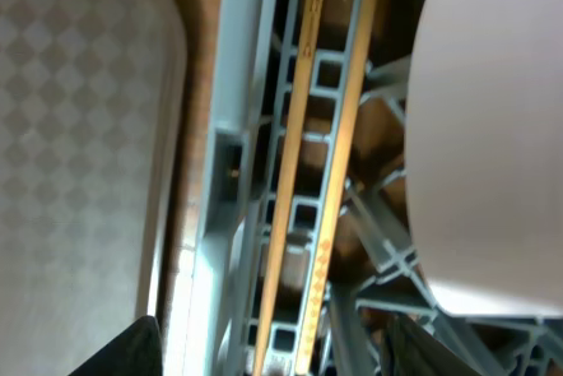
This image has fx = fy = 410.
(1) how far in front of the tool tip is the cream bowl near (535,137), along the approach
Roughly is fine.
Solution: 2 cm.
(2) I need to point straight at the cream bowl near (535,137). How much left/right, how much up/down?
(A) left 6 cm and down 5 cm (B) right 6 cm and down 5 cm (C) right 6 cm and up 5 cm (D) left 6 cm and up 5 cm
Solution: (C)
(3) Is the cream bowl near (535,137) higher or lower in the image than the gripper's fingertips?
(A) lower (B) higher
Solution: (B)
